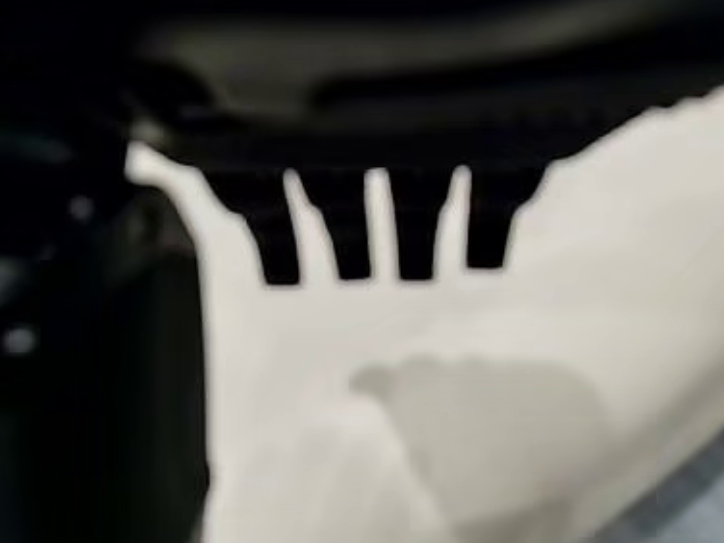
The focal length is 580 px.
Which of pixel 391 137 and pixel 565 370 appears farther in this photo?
pixel 565 370

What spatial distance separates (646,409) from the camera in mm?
254

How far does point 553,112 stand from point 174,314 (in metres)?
0.059

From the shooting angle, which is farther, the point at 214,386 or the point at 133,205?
the point at 214,386

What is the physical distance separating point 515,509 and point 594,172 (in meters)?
0.154

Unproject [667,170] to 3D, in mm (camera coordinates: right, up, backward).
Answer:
(142, 47, -260)

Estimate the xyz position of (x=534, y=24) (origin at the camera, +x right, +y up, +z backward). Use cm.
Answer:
(1.7, 2.5, -5.7)

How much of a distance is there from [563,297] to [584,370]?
0.033 m

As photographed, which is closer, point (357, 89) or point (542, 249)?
point (357, 89)

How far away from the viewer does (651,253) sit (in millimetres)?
253

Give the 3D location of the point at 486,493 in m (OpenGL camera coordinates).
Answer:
(0.051, -0.091, -0.232)

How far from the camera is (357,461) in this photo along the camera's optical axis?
231mm

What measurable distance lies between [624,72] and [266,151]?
0.147ft

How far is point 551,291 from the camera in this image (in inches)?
9.62

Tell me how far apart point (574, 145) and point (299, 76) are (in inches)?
1.54

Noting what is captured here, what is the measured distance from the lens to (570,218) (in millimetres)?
254

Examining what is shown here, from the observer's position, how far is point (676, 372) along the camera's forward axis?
25.6 cm

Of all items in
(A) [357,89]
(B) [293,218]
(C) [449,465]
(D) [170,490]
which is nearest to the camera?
(A) [357,89]

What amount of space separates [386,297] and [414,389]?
0.045 meters

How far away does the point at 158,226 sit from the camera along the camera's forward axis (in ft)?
0.261

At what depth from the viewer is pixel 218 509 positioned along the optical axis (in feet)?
0.783

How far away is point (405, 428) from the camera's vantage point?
232 mm

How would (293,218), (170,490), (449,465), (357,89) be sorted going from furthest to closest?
(449,465)
(293,218)
(170,490)
(357,89)
